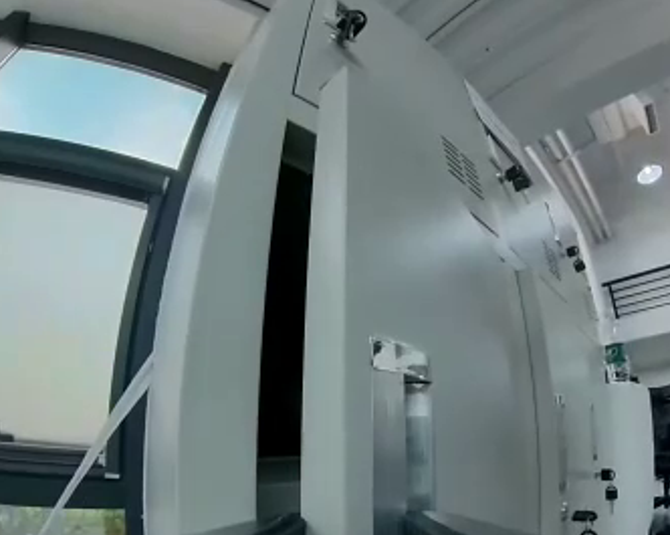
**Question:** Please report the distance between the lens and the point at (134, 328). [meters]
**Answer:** 0.662

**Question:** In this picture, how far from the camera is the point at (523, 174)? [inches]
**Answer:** 16.1

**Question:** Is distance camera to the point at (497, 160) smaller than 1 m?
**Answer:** yes

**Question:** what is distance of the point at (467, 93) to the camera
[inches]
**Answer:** 21.0

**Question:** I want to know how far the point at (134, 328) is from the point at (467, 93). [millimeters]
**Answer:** 856

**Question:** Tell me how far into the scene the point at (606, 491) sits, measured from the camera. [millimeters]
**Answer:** 320

